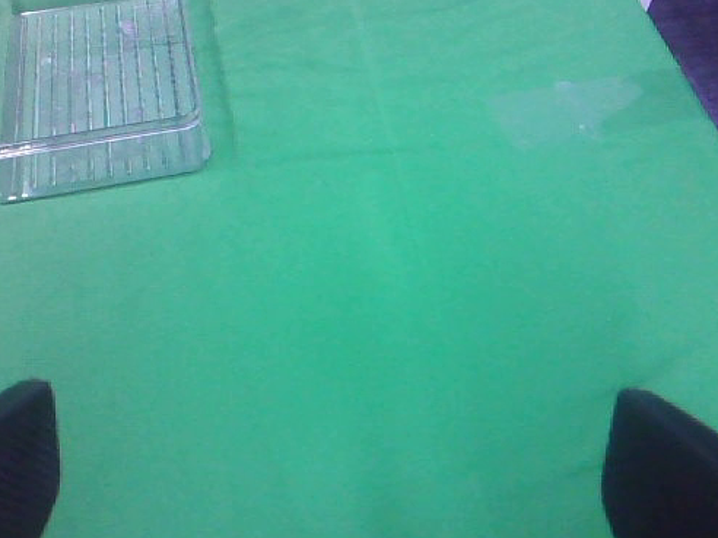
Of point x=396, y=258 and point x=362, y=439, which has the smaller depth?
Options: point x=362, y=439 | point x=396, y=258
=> point x=362, y=439
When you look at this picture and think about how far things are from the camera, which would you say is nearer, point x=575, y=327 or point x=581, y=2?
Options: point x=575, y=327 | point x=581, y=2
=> point x=575, y=327
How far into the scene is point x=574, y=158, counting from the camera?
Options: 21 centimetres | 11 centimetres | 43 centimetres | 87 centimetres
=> 43 centimetres
